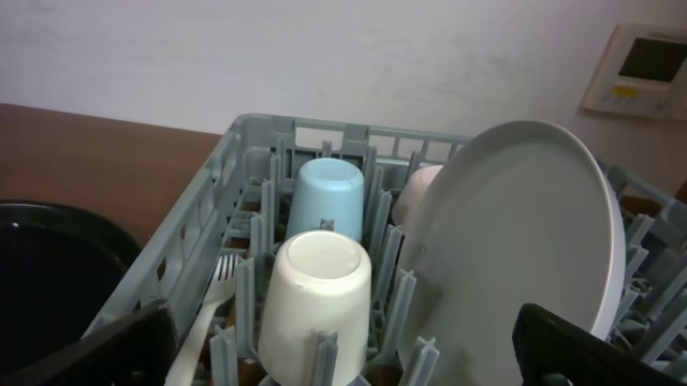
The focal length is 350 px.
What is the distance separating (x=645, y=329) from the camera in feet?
1.001

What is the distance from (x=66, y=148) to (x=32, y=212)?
20.1 cm

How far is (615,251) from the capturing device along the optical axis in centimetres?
14.2

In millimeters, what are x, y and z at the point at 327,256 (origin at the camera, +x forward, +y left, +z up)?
(207, 7, -38)

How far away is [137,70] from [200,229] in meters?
0.447

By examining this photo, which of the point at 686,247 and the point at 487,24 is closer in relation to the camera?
the point at 686,247

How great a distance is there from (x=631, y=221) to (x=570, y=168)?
30.3 centimetres

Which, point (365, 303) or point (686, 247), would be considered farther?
point (686, 247)

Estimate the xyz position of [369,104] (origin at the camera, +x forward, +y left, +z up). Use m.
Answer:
(0.586, -0.049, 0.148)

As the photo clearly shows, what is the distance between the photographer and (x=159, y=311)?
87 millimetres

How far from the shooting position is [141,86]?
0.599m

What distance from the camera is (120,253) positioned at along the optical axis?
12.96 inches

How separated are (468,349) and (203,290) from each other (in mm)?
209

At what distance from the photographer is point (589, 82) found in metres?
0.543

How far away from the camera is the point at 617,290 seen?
0.459ft

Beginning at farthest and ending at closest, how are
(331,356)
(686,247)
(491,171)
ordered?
1. (686,247)
2. (491,171)
3. (331,356)

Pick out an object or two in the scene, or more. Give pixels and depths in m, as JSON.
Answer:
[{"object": "wall panel", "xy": [644, 69], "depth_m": 0.526}, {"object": "white cup", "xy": [317, 295], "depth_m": 0.188}]

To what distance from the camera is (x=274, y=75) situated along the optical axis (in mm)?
575
